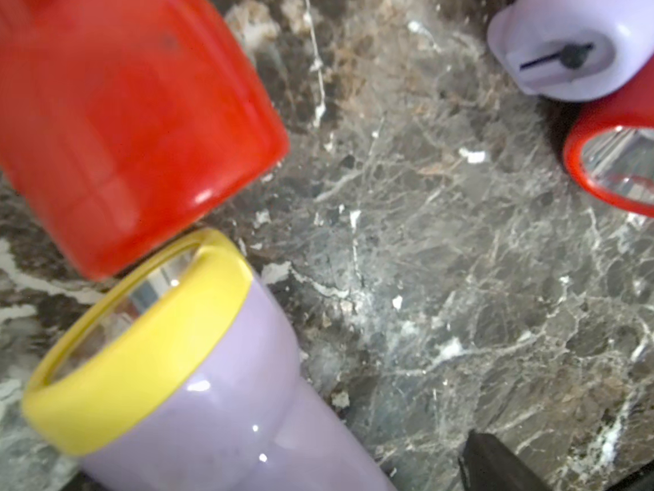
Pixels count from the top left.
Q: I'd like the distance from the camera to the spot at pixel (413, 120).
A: 11.6 centimetres
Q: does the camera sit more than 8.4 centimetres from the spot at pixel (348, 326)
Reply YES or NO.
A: YES
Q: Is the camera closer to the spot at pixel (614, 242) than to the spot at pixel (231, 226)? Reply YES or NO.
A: NO
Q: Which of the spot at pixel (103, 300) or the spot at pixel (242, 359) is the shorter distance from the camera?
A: the spot at pixel (242, 359)
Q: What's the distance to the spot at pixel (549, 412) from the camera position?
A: 15.4 centimetres
